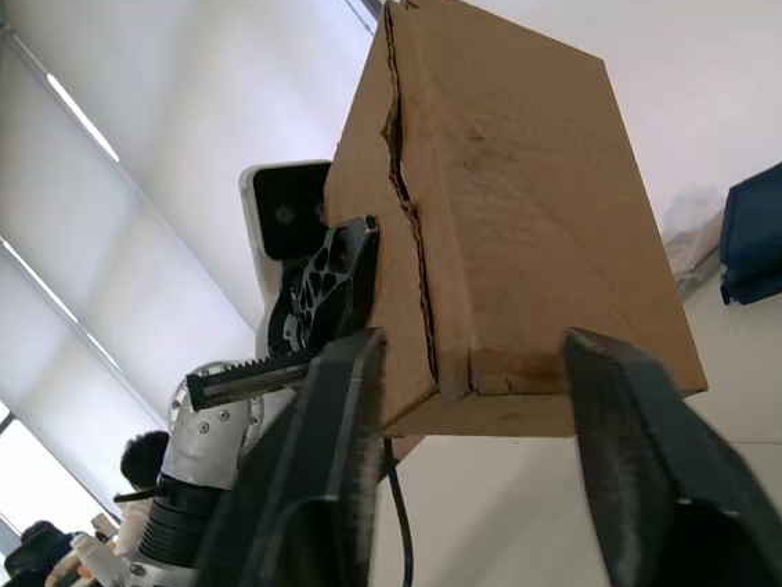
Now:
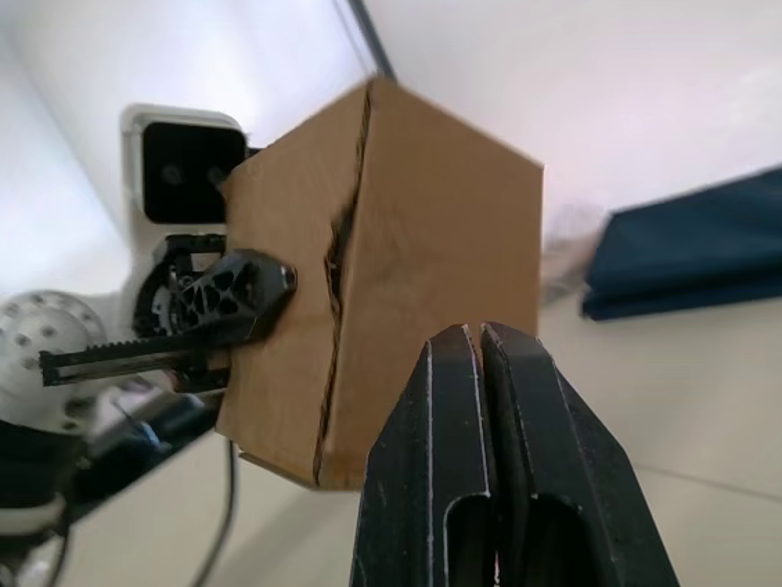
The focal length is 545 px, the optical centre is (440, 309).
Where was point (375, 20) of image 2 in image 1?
hidden
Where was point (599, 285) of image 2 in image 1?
[738, 262]
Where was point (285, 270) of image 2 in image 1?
moved
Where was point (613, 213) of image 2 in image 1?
[734, 189]
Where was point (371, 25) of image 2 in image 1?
hidden
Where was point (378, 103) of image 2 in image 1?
moved
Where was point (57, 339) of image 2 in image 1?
[224, 412]
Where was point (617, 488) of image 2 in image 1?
on the gripper
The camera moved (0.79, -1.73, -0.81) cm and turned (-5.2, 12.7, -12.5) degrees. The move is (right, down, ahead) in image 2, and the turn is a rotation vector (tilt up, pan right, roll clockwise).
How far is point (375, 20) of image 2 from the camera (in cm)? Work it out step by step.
Same point in image 1: hidden, so can't triangulate
Depth by eye ≈ 88.9 cm
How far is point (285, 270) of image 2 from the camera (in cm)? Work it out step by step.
Same point in image 1: it moved, so can't triangulate
Depth by eye ≈ 14.2 cm
